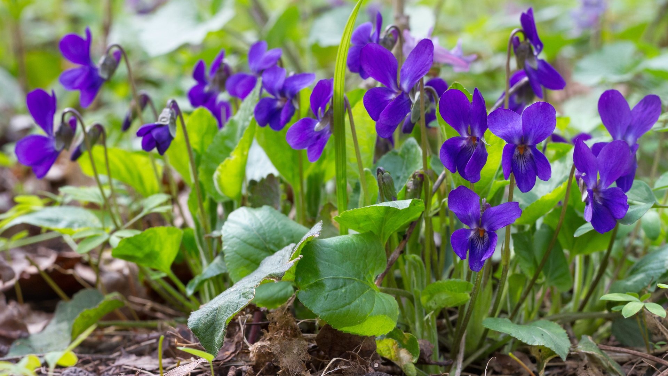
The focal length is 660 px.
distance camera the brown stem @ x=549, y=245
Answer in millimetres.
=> Roughly 169 millimetres.
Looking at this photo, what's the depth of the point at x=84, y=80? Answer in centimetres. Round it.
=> Roughly 21 centimetres.
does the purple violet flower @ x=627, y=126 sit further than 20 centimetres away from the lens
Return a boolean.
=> False
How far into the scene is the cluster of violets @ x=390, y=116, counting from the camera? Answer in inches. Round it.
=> Roughly 6 inches.
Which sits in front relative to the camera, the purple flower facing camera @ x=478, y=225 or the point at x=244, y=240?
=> The purple flower facing camera @ x=478, y=225.
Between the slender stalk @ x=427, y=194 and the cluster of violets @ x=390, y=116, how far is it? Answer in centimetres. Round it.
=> Roughly 3 centimetres.
